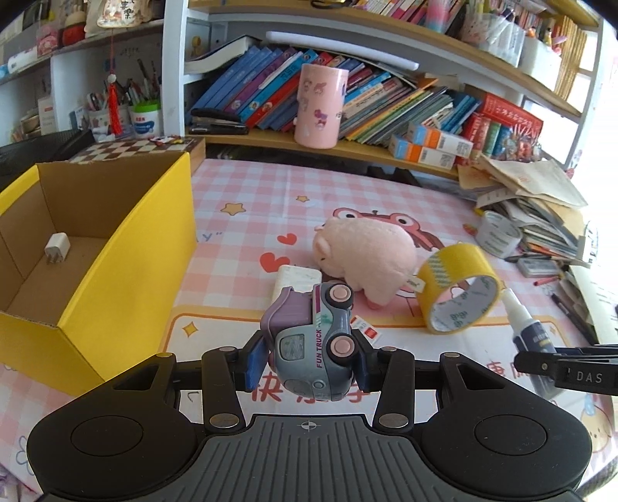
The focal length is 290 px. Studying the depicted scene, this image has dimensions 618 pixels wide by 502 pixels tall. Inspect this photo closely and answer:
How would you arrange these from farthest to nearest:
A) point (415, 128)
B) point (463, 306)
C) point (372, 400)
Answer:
point (415, 128) > point (463, 306) > point (372, 400)

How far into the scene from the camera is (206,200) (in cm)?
40.3

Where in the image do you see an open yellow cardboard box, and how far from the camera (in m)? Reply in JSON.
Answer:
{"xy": [128, 246], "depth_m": 0.160}

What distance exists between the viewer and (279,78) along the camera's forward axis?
496 mm

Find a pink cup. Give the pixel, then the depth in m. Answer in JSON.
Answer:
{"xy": [321, 105], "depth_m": 0.462}

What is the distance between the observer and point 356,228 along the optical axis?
0.276 meters

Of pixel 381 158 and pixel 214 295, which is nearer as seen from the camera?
pixel 214 295

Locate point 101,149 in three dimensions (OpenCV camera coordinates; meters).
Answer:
(-0.417, -0.233, 0.430)

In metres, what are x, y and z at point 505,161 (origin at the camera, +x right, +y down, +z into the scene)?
(0.438, -0.236, 0.511)

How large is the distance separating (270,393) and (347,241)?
0.504 ft

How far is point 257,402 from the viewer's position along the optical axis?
202mm

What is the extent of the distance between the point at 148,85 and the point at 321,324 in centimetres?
79.7

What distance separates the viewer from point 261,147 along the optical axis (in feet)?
1.818

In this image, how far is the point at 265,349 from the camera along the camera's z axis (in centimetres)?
12.2

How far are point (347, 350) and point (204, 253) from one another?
0.823ft

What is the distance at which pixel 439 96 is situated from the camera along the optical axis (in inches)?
20.06

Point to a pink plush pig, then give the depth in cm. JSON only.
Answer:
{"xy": [363, 250], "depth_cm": 26.4}

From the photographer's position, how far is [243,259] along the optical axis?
1.048ft

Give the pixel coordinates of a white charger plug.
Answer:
(57,246)

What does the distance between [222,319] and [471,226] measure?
1.466 feet

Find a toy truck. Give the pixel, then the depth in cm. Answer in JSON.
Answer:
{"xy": [315, 340], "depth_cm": 11.8}

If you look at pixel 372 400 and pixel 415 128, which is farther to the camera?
pixel 415 128
